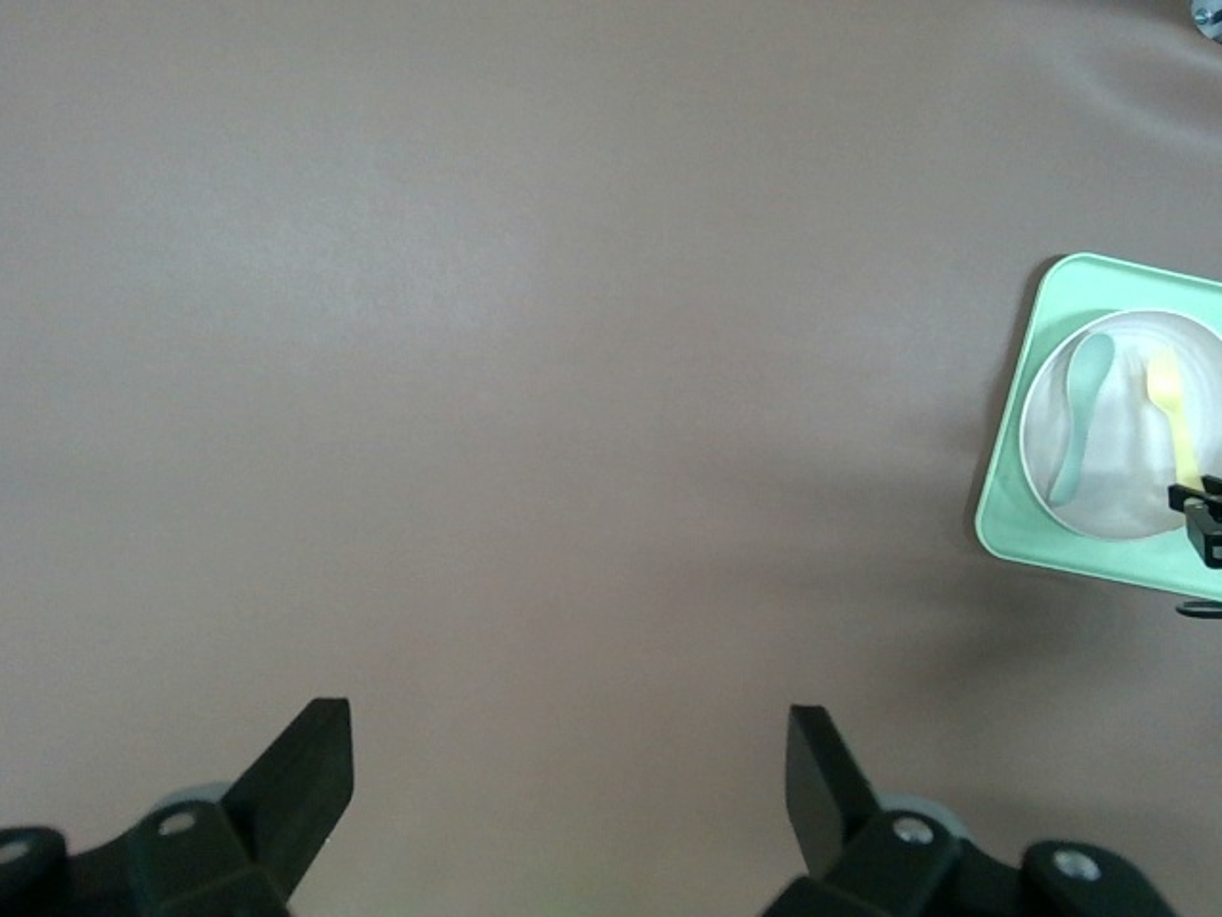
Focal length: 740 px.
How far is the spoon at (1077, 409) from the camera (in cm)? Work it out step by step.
True span ≈ 15.3 cm
Opposite edges: (1051, 505), (1099, 332)
Apparent span = √((1099 − 1051)² + (505 − 332)²) = 180 px
Distance from the camera = focal length × true span ÷ apparent span = 740 × 15.3 ÷ 180 = 62.9 cm
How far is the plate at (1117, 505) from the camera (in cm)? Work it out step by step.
True span ≈ 19.8 cm
Opposite edges: (1120, 312), (1120, 539)
Apparent span = 539 − 312 = 227 px
Distance from the camera = focal length × true span ÷ apparent span = 740 × 19.8 ÷ 227 = 64.5 cm
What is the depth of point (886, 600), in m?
0.656
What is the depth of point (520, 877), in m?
0.677
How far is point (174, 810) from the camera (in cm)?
10.5
